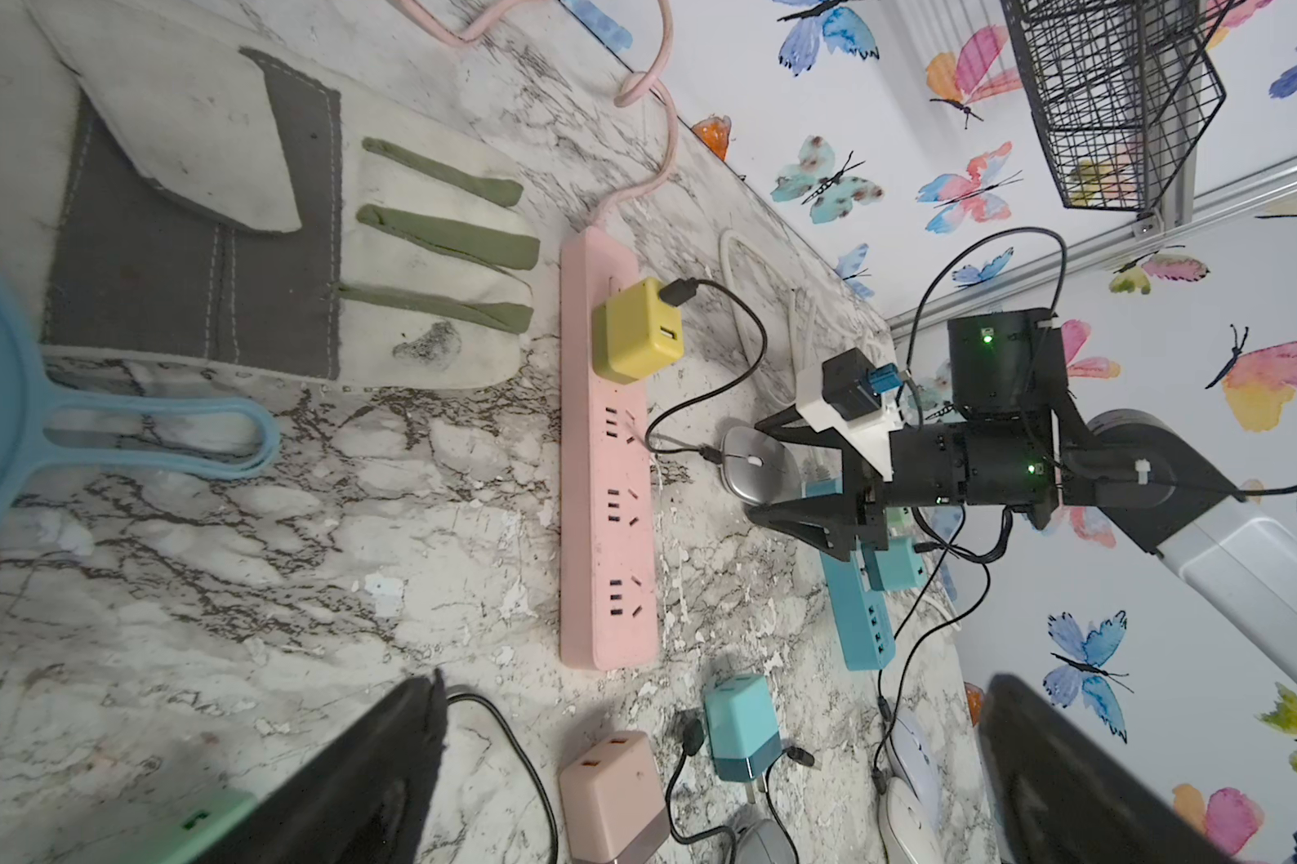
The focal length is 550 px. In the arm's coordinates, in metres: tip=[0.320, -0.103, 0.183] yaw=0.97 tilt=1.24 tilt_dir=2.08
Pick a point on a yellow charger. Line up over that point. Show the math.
Yellow charger: at (639, 332)
Going straight down, the gripper lands at: (310, 718)
Offset right in the picture ≈ 0.072 m
Offset up in the picture ≈ 0.158 m
Picture right, in the arm's axes = (cos(yaw), sin(yaw)) = (cos(0.97), sin(0.97)) = (0.565, 0.825)
Picture up, in the arm's axes = (-sin(yaw), cos(yaw)) = (-0.825, 0.565)
Move = offset right · picture right + offset up · picture up = 0.072 · (0.565, 0.825) + 0.158 · (-0.825, 0.565) = (-0.090, 0.149) m
Goal = tip + move = (0.320, -0.103) + (-0.090, 0.149) = (0.230, 0.046) m
Length of the move = √((-0.090)² + 0.149²) = 0.174 m
Lined up before the move (within 0.02 m)? 0.174 ≥ 0.02, so no
